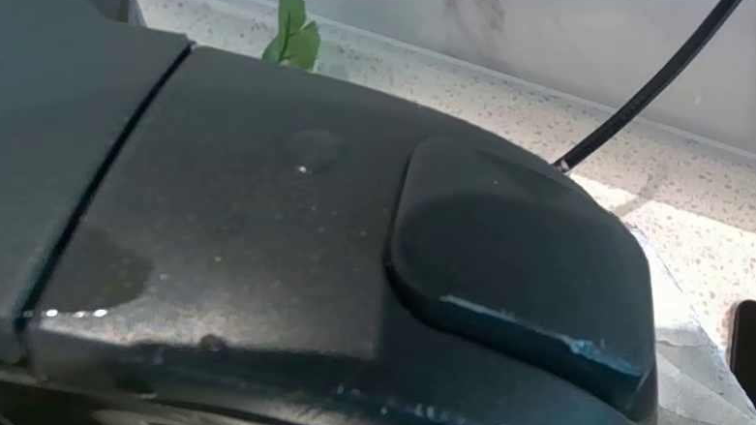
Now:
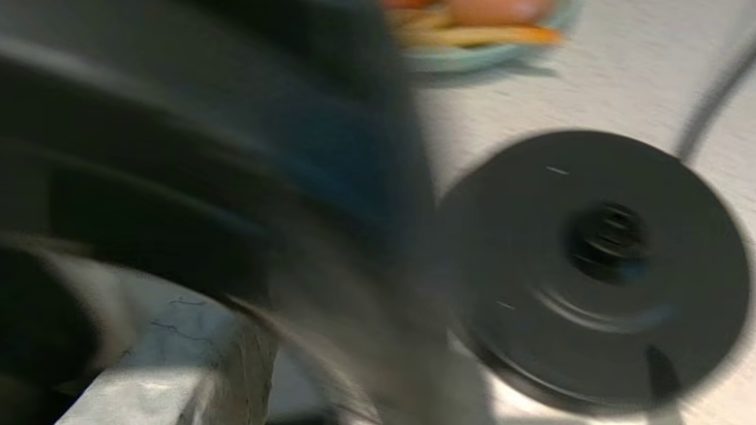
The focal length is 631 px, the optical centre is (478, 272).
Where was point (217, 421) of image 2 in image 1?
on the gripper
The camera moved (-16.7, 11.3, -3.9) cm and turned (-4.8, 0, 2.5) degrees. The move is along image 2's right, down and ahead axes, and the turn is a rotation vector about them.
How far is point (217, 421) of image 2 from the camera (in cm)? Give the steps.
In image 1: it moves with the camera, so can't triangulate
Depth by eye ≈ 8.8 cm
